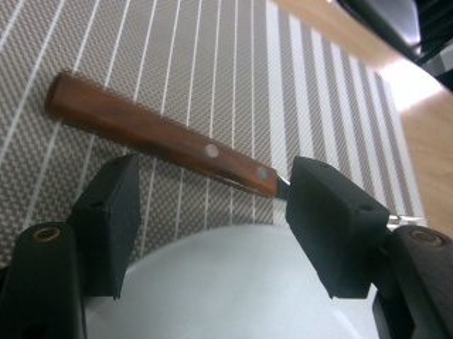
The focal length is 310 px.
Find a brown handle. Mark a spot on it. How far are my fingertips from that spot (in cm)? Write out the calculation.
Where the fingertips would meet: at (213, 190), depth: about 11.4 cm
Brown handle: at (94, 109), depth: about 11.3 cm
Forward = object depth - fingertip depth = 11.3 - 11.4 = -0.1 cm
Right of the fingertips: about -4.4 cm
Down from the fingertips: about -3.0 cm
Distance = sqrt(forward^2 + right^2 + down^2) = sqrt((-0.1)^2 + (-4.4)^2 + (-3.0)^2) = 5.3 cm
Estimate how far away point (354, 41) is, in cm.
26.8
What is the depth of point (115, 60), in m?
0.133
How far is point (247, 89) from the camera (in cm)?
17.0
